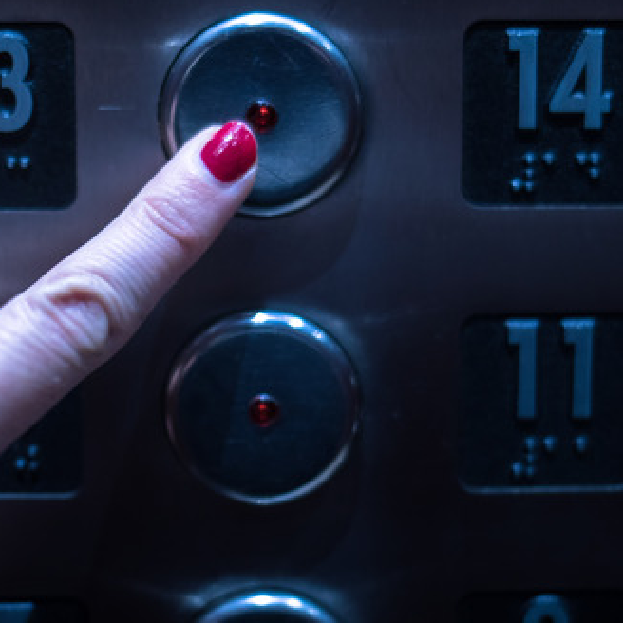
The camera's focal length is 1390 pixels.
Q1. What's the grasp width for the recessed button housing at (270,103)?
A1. Around 37 millimetres.

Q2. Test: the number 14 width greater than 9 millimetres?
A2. Yes.

